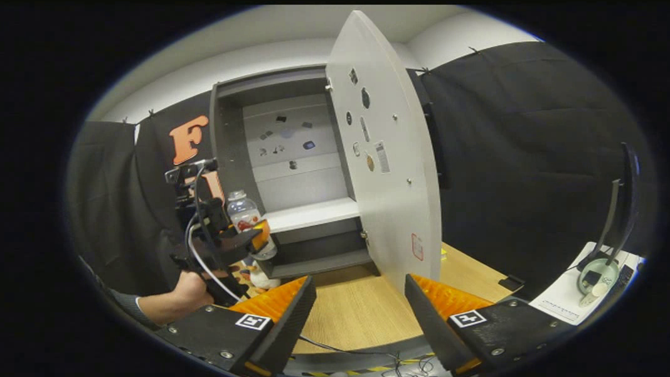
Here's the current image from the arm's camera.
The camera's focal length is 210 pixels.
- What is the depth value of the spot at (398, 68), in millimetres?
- approximately 191 mm
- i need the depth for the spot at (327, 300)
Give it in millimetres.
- approximately 603 mm
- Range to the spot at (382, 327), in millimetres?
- approximately 412 mm
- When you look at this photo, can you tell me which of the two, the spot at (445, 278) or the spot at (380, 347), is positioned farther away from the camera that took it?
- the spot at (445, 278)
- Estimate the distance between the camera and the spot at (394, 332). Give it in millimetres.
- approximately 382 mm
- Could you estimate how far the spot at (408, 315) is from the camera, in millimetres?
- approximately 431 mm
